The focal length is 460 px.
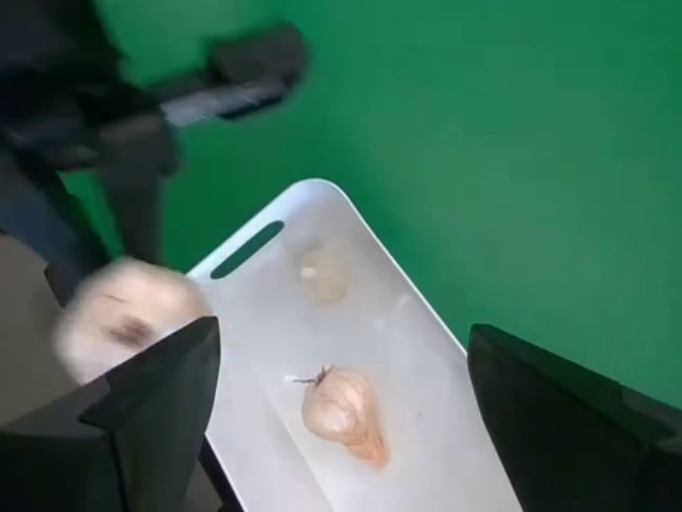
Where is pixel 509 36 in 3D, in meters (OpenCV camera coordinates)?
(0.113, -0.148, 0.319)

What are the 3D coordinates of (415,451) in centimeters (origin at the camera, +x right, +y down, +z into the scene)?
(4.6, 12.1, 28.8)

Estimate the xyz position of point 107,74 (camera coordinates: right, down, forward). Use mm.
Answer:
(-77, -60, 146)

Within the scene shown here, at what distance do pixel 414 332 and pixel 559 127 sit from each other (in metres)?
0.16

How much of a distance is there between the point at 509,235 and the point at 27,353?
1767 millimetres

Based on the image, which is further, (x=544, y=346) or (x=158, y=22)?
(x=158, y=22)

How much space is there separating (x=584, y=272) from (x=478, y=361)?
0.686 ft

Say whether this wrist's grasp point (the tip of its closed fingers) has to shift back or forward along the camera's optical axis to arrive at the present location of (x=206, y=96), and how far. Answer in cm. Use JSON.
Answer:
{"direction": "forward", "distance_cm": 5.7}

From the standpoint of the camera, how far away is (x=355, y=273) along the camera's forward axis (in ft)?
1.04

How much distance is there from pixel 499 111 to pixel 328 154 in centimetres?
12.0

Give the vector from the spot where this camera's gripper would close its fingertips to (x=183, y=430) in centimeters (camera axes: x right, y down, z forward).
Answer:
(-3.0, 1.2, -3.1)

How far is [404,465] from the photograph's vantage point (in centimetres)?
28.9

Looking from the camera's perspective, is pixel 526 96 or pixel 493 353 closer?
pixel 493 353

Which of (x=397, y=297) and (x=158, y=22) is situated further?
(x=158, y=22)

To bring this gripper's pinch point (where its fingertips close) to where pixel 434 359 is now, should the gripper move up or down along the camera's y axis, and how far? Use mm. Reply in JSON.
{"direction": "down", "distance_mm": 46}

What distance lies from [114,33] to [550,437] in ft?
1.70

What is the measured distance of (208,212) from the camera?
0.37 metres

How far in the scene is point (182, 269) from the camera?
1.203 ft

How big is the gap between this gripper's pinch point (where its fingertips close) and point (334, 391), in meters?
0.17

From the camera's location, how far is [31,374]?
4.948 feet

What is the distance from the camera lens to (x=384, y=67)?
344 mm

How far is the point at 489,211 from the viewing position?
0.994ft

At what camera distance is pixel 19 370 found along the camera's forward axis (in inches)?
60.32

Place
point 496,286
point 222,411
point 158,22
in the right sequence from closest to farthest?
point 222,411, point 496,286, point 158,22

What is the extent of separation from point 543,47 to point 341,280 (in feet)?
0.66

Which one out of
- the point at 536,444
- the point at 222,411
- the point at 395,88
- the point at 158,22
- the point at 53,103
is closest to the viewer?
the point at 536,444

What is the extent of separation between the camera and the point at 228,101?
169 mm
